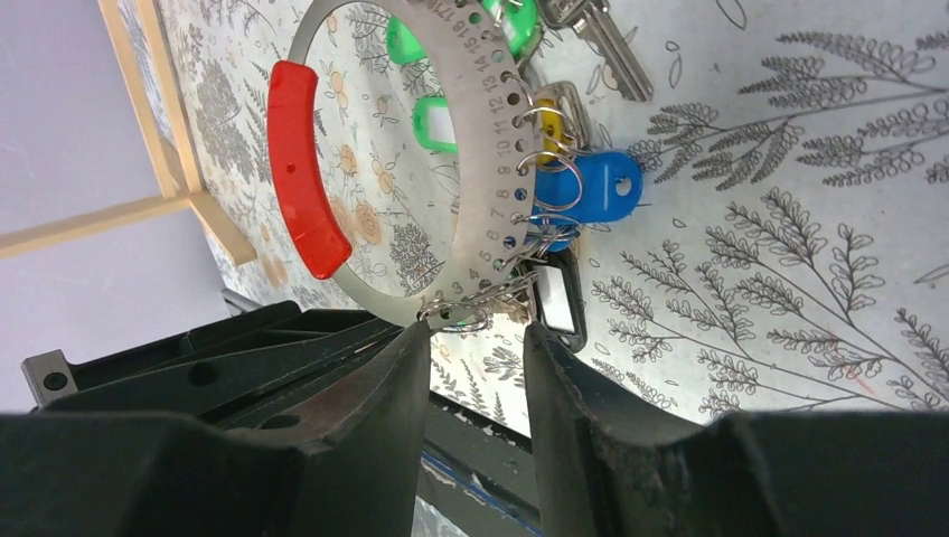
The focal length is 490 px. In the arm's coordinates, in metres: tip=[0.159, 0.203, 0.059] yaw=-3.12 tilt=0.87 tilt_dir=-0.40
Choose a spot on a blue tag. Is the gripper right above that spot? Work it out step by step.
Blue tag: pixel (599, 185)
Spot straight below the gripper: (586, 268)
Offset right in the picture ≈ 0.009 m
Offset up in the picture ≈ 0.039 m
Picture right, in the arm's axes = (cos(yaw), sin(yaw)) = (cos(-3.12), sin(-3.12)) = (-1.000, -0.022)
Picture up, in the arm's axes = (-sin(yaw), cos(yaw)) = (0.022, -1.000)
Move = offset right * picture right + offset up * picture up = 0.009 * (-1.000, -0.022) + 0.039 * (0.022, -1.000) = (-0.008, -0.039) m
New position = tip + move = (0.159, 0.203) + (-0.008, -0.039) = (0.151, 0.164) m
Distance to move = sqrt((-0.008)^2 + (-0.039)^2) = 0.040 m
Lined up (within 0.02 m)? 0.040 >= 0.02, so no
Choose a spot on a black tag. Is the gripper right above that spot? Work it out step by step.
Black tag: pixel (557, 302)
Spot straight below the gripper: (586, 268)
Offset right in the picture ≈ -0.009 m
Offset up in the picture ≈ -0.020 m
Picture right, in the arm's axes = (cos(yaw), sin(yaw)) = (cos(-3.12), sin(-3.12)) = (-1.000, -0.022)
Picture up, in the arm's axes = (-sin(yaw), cos(yaw)) = (0.022, -1.000)
Move = offset right * picture right + offset up * picture up = -0.009 * (-1.000, -0.022) + (-0.020) * (0.022, -1.000) = (0.009, 0.020) m
New position = tip + move = (0.159, 0.203) + (0.009, 0.020) = (0.168, 0.223) m
Distance to move = sqrt(0.009^2 + 0.020^2) = 0.022 m
Lined up (within 0.02 m)? 0.022 >= 0.02, so no
